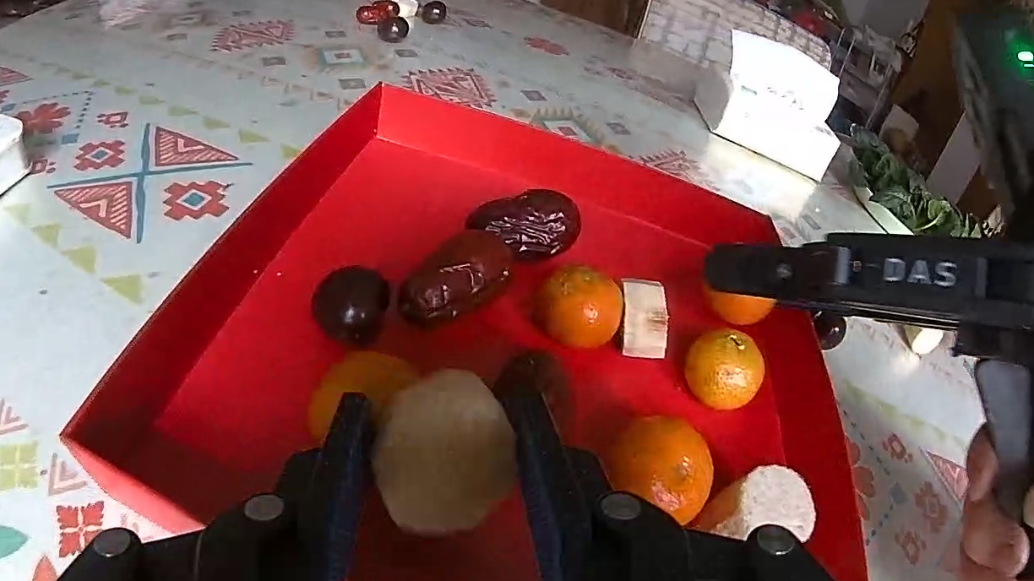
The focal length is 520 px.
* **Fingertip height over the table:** 3.6 centimetres.
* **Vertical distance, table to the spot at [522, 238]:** 2.1 centimetres.
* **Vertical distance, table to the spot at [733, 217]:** 2.8 centimetres.
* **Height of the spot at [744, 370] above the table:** 2.8 centimetres.
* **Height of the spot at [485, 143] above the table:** 1.8 centimetres.
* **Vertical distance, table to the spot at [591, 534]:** 7.1 centimetres.
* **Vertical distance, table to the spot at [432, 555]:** 0.0 centimetres.
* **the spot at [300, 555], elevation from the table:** 6.5 centimetres.
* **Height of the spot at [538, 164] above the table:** 1.6 centimetres.
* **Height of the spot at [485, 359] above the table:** 0.0 centimetres.
